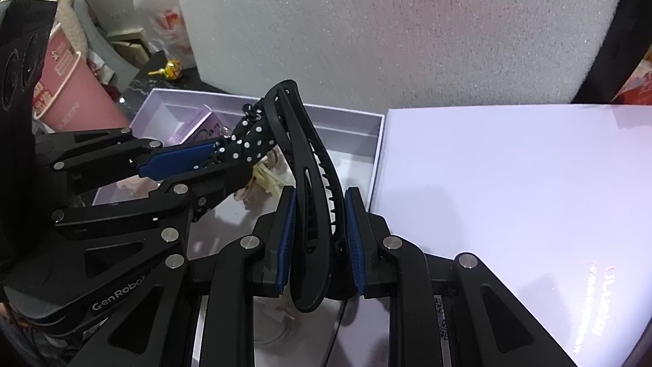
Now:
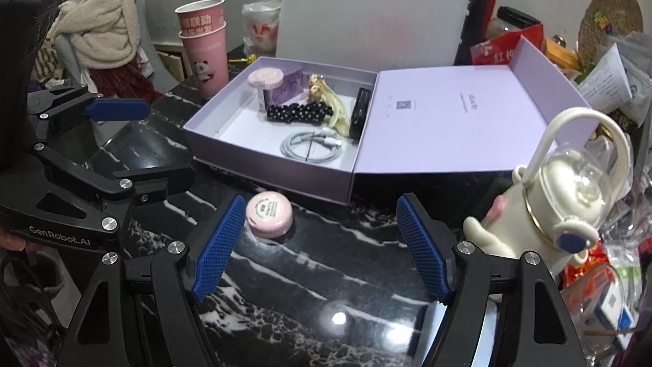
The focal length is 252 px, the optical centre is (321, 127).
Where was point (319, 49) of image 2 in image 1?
[253, 49]
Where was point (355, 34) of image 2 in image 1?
[316, 12]
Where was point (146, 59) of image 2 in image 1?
[101, 63]
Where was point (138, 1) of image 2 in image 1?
[76, 2]
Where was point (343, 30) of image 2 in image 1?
[287, 5]
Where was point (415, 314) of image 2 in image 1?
out of view
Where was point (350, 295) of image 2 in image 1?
out of view
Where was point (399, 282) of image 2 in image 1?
out of view
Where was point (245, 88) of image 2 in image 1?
hidden
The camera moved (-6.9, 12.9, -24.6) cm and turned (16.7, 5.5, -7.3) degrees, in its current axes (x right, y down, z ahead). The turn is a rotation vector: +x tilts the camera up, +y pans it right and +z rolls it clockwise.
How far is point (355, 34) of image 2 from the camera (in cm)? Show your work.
In image 1: (316, 12)
Lens distortion: too large to triangulate
Depth ≈ 40.4 cm
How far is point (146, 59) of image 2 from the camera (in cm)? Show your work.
In image 1: (101, 63)
Lens distortion: too large to triangulate
Depth ≈ 81.9 cm
